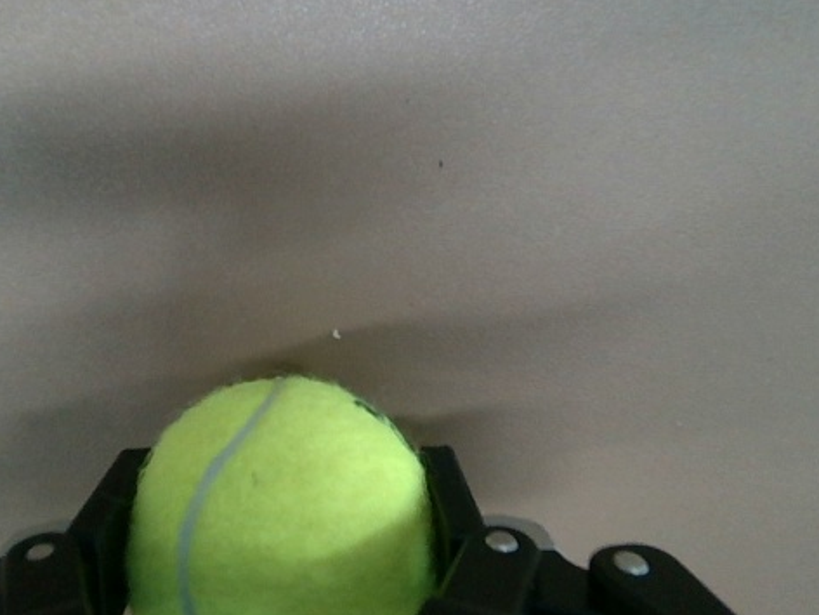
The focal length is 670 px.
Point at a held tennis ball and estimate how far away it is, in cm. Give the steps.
Location: (281, 513)
Opposite edges: (134, 512), (431, 512)
Apparent size = 431 - 134 = 297 px
Actual size ≈ 5.7 cm
Depth = focal length · actual size / apparent size = 670 · 5.7 / 297 = 12.9 cm
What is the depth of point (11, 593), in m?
0.101
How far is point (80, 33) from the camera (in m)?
0.137
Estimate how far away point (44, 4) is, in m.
0.135
